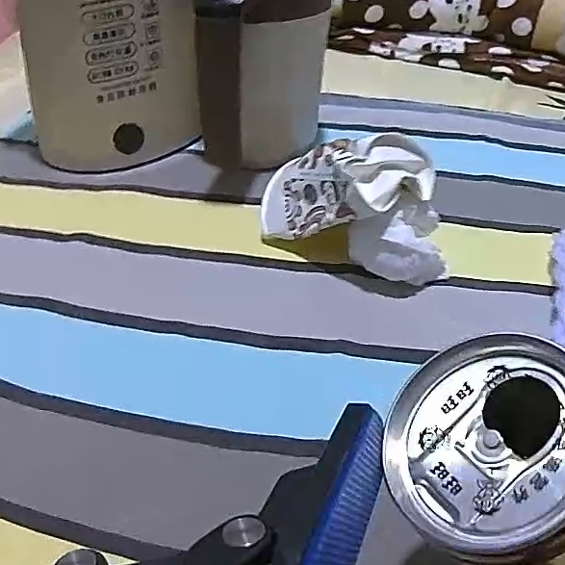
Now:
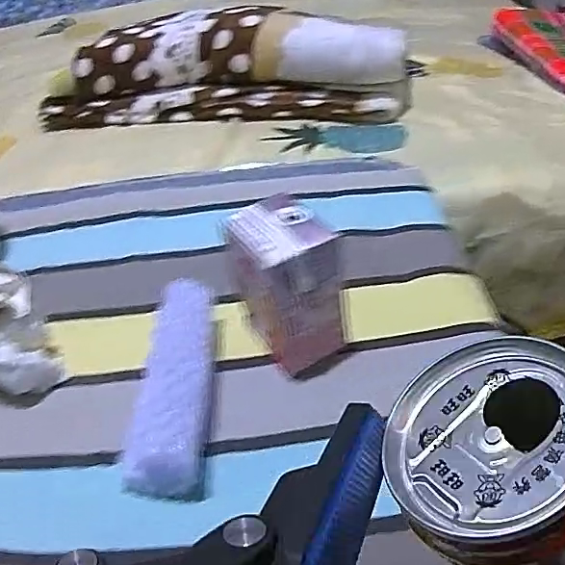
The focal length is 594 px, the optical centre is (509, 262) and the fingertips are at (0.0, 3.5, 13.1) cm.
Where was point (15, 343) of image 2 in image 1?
[411, 226]
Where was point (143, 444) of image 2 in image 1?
out of view
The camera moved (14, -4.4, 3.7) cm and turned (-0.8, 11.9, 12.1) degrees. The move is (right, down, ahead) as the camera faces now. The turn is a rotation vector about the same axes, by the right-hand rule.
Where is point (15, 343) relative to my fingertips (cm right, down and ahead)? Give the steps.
In image 1: (411, 226)
Lens distortion: too large to triangulate
Estimated depth ≈ 21.1 cm
Right of the camera ≈ -23.9 cm
Down from the camera ≈ 3.9 cm
Offset = (right, down, depth) − fingertips = (-23.9, 3.9, 21.1) − (0.0, 3.5, 13.1) = (-23.9, 0.4, 8.0) cm
Is that point where the fingertips would close? no
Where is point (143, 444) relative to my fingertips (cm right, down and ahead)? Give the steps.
In image 1: out of view, so can't triangulate
Estimated depth ≈ 20.1 cm
Right of the camera ≈ -15.0 cm
Down from the camera ≈ 7.4 cm
Offset = (right, down, depth) − fingertips = (-15.0, 7.4, 20.1) − (0.0, 3.5, 13.1) = (-15.0, 3.9, 7.0) cm
Is that point where the fingertips would close? no
